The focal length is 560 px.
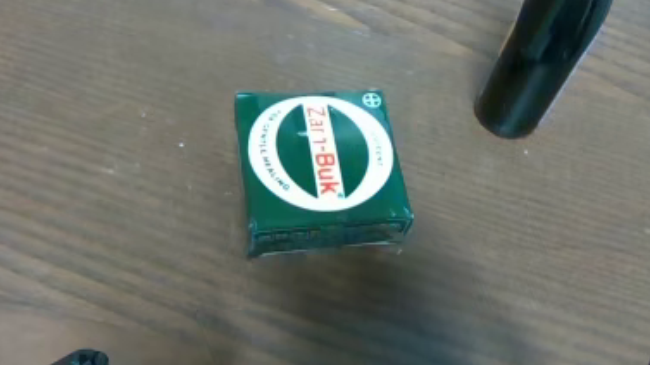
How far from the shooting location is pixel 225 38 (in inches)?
11.11

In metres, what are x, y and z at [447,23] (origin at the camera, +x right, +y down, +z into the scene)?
(0.069, -0.090, 0.310)

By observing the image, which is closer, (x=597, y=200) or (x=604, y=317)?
(x=604, y=317)

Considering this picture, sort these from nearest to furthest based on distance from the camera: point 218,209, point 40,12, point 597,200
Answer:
point 218,209
point 597,200
point 40,12

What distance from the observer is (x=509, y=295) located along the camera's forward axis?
0.725 ft

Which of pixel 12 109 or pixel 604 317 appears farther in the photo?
pixel 12 109

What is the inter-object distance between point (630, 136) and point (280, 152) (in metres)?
0.18

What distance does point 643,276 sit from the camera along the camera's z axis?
0.761 ft

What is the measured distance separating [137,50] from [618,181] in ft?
0.78

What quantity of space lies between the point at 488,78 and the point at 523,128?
0.03 m

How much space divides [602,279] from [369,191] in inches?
4.29

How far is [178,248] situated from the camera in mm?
217

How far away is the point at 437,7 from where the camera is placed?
1.037 feet

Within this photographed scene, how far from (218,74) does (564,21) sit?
0.15 m

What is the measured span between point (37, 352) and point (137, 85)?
0.12 meters

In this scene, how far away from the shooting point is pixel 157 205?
0.23 m

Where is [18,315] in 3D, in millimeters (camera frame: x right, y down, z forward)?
(-104, 45, 197)

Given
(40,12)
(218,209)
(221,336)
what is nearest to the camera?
(221,336)

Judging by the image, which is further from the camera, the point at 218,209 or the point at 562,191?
the point at 562,191

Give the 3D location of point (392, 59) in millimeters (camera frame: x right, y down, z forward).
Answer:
(35, -64, 288)

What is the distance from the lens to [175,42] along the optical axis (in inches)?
10.93

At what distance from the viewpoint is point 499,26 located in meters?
0.31

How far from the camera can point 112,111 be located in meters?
0.25
